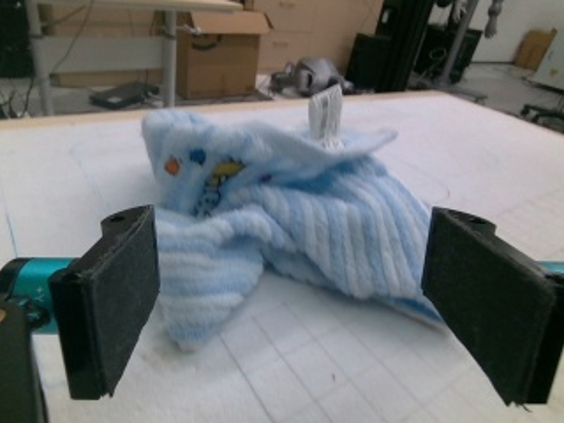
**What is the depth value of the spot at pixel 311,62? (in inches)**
99.2 inches

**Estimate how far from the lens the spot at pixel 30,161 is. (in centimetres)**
27.0 centimetres

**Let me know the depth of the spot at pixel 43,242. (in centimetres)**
20.4 centimetres

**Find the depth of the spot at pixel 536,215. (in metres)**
0.338 metres

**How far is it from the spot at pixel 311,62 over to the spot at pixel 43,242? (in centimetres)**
253.9 centimetres

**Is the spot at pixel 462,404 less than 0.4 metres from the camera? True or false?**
true

